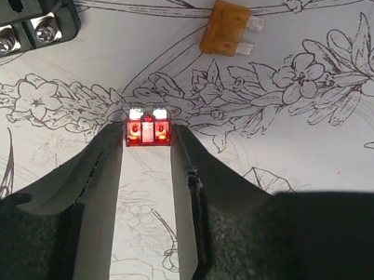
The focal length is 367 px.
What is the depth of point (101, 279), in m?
0.094
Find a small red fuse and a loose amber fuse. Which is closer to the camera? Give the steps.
Small red fuse: pixel (148, 128), depth ≈ 14.6 cm
Loose amber fuse: pixel (226, 28), depth ≈ 12.5 cm
Comparison: 12.5 < 14.6
Answer: loose amber fuse
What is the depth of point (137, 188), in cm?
16.9
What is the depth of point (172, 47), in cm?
13.2
